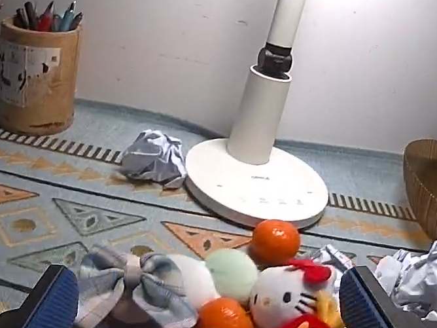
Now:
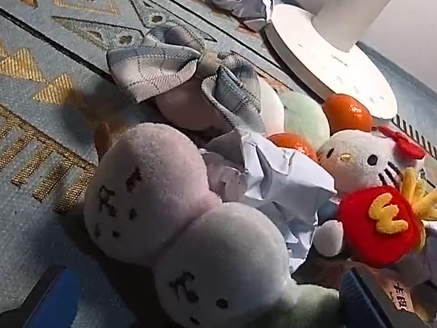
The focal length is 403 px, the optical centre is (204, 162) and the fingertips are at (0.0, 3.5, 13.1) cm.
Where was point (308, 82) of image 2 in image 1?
[235, 218]
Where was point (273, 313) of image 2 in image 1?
out of view
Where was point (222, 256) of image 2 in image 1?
out of view
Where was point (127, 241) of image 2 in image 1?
out of view
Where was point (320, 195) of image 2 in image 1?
out of view
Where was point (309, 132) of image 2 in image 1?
[237, 284]
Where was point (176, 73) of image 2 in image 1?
[111, 294]
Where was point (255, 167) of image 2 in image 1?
out of view
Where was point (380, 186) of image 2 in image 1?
[299, 316]
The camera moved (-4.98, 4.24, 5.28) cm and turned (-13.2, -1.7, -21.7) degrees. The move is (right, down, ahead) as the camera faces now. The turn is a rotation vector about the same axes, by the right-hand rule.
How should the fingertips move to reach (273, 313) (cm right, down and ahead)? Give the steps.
In image 1: out of view, so can't triangulate
Depth by eye ≈ 11.5 cm
Right of the camera ≈ 2.1 cm
Down from the camera ≈ 4.6 cm
Offset = (right, down, depth) − fingertips = (2.1, 4.6, 11.5) − (0.0, 3.5, 13.1) = (2.1, 1.1, -1.6) cm
Between the fingers? maybe
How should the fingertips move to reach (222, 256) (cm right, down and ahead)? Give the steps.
In image 1: out of view, so can't triangulate
Depth by eye ≈ 11.3 cm
Right of the camera = (x − centre x) × depth ÷ focal length = (222 − 204) × 11.3 ÷ 403 = 0.5 cm
Down from the camera = (y − centre y) × depth ÷ focal length = (256 − 162) × 11.3 ÷ 403 = 2.6 cm
Offset = (right, down, depth) − fingertips = (0.5, 2.6, 11.3) − (0.0, 3.5, 13.1) = (0.5, -0.9, -1.8) cm
Between the fingers? maybe
